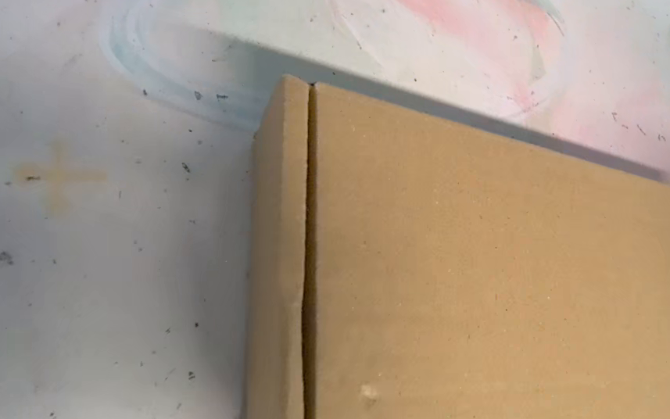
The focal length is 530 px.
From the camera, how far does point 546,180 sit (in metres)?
0.226

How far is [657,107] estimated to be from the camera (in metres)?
0.376

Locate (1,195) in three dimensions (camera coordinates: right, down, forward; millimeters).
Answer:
(-102, -3, 201)

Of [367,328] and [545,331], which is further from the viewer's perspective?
[545,331]

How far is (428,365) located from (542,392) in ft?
0.181

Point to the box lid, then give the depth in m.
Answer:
(512, 333), 0.196 m

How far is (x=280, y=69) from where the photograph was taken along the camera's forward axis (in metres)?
0.252

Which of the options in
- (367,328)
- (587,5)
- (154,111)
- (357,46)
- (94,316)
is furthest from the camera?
(587,5)

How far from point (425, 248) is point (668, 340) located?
0.486ft

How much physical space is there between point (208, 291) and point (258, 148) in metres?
0.055

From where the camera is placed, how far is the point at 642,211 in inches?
9.81

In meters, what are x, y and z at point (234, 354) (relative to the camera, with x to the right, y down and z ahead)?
(-0.035, 0.052, 0.210)

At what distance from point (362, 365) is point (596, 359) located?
11.3cm

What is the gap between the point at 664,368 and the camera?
0.226 m

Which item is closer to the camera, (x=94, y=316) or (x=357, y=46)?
(x=94, y=316)

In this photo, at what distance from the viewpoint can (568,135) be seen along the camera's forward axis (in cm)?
32.2

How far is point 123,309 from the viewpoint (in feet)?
0.665

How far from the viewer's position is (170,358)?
20.3 cm
